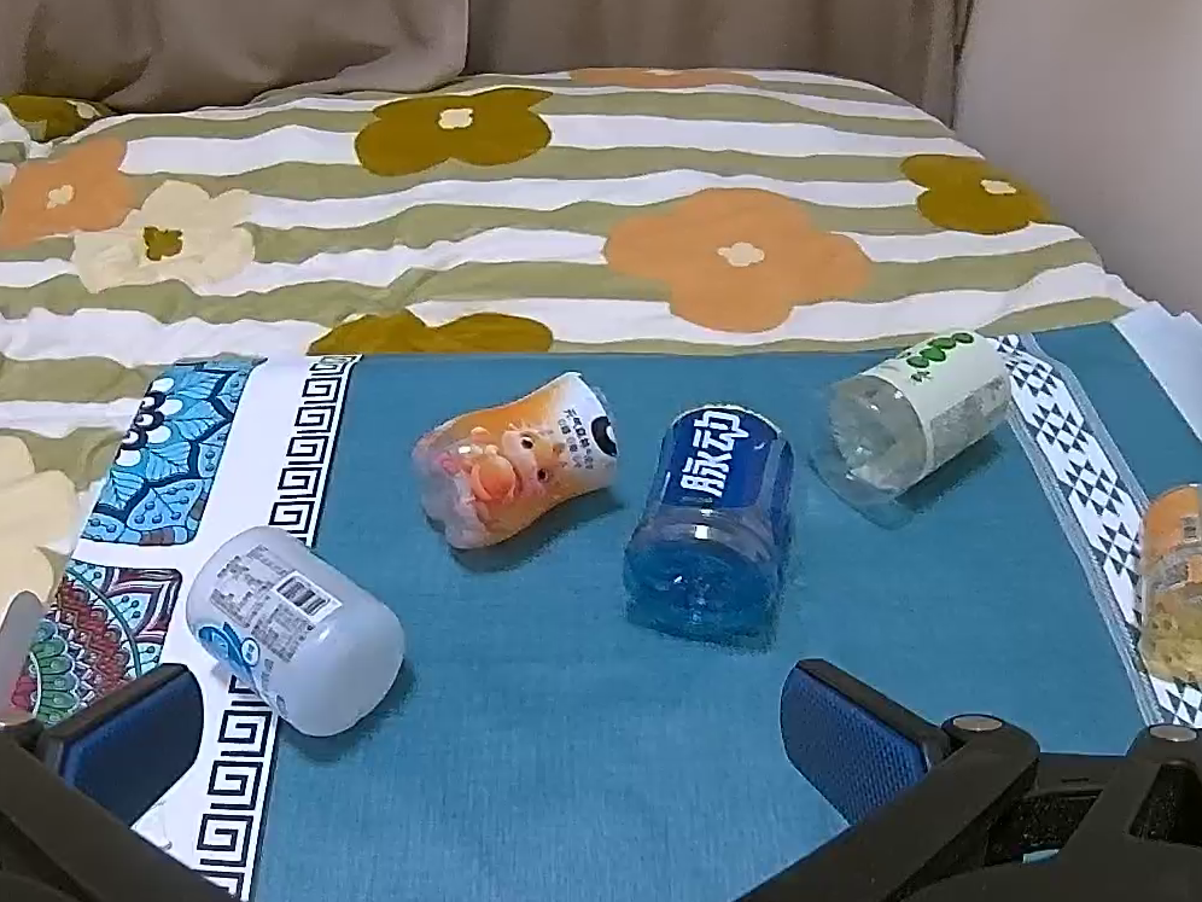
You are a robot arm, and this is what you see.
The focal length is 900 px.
If the photo were mistakenly rotated 180 degrees and then flipped top-to-bottom, which side of centre would the orange-yellow cup at [1192, 582] be on, left or right? left
If this image were projected onto a see-through screen, is the white cup at [293, 627] on the right or left for viewers behind the screen? right
Dragging the orange-yellow cup at [1192, 582] to the right in the image: toward the centre or away from the centre? away from the centre
